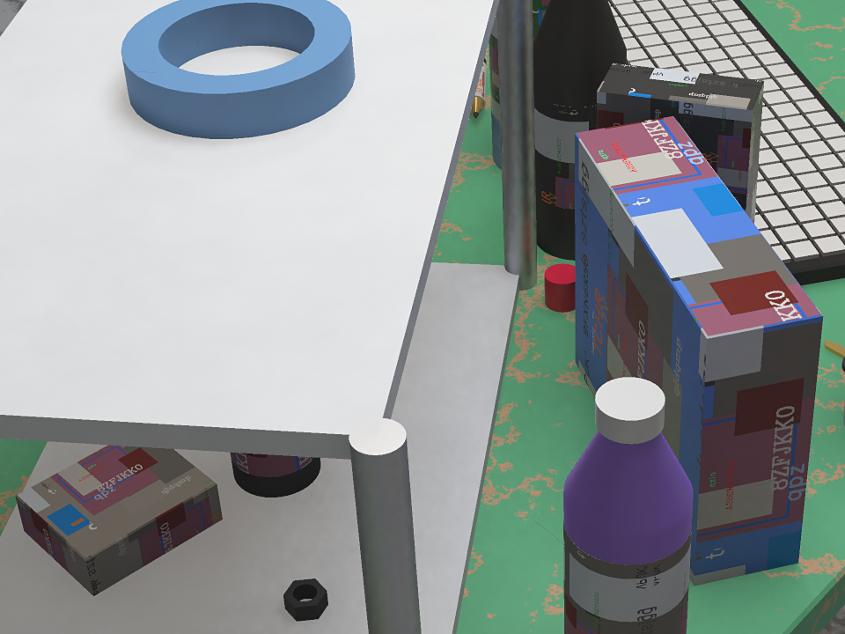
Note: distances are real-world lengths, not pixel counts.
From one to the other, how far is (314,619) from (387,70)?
0.28 meters

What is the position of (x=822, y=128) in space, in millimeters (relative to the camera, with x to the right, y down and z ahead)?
(283, -134, 1244)

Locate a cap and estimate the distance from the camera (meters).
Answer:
[560, 287], 1.099 meters

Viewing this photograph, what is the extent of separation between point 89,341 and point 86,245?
0.07m

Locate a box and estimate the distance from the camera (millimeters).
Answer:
[118,512], 922 millimeters

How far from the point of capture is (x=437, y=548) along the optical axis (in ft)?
3.04

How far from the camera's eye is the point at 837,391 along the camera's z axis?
1.03 meters

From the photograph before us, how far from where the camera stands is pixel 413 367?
3.456ft

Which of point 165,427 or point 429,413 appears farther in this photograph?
point 429,413

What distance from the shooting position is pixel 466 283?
1.12m

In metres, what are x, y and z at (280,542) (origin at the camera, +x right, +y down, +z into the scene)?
(-0.076, 0.120, 0.936)

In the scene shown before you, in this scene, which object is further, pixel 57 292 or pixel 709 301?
pixel 709 301

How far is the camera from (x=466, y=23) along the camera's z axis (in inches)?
35.59

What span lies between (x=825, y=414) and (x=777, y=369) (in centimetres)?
19.3

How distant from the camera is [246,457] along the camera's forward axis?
3.127 feet

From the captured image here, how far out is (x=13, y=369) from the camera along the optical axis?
68.5 cm

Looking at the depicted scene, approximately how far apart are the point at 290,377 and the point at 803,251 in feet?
1.78

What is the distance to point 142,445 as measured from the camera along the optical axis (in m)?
0.66

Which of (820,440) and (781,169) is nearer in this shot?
(820,440)
